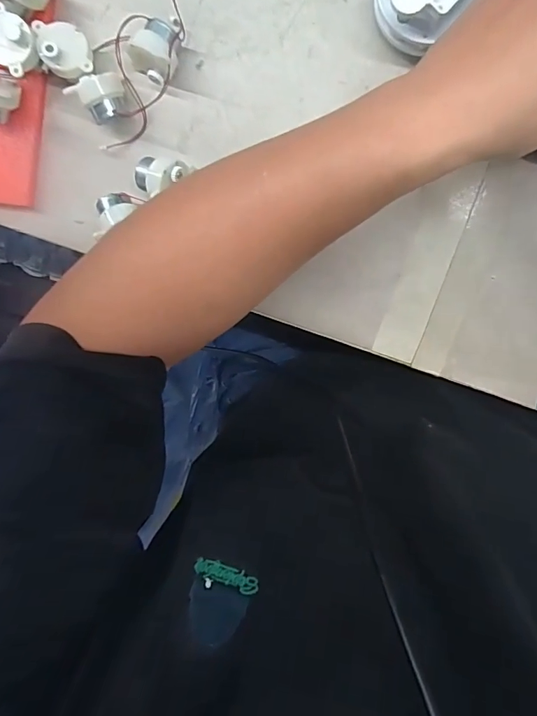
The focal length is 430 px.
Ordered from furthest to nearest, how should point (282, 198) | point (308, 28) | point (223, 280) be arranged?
point (308, 28)
point (223, 280)
point (282, 198)

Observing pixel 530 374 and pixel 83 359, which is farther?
pixel 530 374

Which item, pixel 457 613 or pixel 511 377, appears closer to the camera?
pixel 457 613

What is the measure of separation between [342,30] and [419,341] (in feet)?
0.723

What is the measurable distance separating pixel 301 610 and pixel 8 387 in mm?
161

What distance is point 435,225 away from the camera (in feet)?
0.936

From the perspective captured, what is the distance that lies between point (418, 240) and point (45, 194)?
27.5cm

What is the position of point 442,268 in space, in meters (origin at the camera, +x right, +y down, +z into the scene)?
(0.125, -0.066, 0.293)

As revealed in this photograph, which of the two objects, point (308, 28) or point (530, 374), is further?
point (530, 374)

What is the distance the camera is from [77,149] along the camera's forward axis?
0.310 meters

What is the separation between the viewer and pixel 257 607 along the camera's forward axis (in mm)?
191

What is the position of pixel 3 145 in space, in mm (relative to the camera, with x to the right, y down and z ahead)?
(-187, -155, 311)

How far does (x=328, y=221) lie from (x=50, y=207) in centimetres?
23.5

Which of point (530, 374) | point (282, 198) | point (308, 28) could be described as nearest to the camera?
point (282, 198)

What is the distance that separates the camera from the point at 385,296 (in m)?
0.309

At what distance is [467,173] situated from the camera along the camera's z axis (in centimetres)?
26.8

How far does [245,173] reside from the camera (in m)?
0.196

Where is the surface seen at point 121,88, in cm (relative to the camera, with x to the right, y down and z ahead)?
(-9.9, -18.7, 28.7)

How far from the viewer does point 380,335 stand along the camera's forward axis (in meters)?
0.316

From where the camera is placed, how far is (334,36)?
26.6 centimetres

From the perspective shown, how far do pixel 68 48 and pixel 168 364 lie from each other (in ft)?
0.716

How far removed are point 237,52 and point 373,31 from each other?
93mm

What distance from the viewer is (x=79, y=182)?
31.9cm
